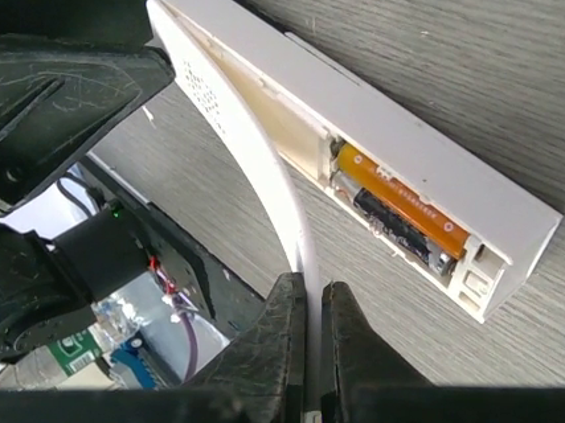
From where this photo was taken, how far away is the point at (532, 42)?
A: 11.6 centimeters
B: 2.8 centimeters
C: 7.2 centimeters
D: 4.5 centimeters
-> A
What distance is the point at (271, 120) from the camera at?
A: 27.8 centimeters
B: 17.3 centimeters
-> B
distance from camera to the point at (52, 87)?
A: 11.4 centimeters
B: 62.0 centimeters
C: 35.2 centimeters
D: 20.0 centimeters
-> D
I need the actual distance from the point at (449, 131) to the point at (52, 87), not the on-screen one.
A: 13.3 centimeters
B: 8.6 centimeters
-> A
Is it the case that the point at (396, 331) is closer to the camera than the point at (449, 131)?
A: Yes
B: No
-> B
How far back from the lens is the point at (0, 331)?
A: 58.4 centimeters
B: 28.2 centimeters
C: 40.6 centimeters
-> C
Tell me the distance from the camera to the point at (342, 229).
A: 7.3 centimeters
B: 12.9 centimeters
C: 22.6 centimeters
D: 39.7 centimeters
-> C
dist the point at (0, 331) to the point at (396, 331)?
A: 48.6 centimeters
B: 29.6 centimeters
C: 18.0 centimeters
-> B
